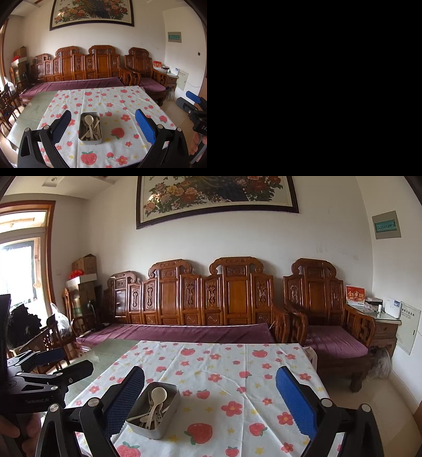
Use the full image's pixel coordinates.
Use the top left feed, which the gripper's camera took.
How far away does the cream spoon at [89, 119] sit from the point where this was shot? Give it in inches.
Around 18.3 inches.

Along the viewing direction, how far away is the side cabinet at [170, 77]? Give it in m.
1.213 meters, roughly.

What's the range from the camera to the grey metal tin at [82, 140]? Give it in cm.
It's 34.2 centimeters away.

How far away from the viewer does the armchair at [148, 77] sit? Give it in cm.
160.1 centimeters.

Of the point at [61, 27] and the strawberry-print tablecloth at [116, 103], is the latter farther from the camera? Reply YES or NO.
NO

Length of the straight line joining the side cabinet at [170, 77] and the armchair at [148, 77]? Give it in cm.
roughly 53.4 centimeters

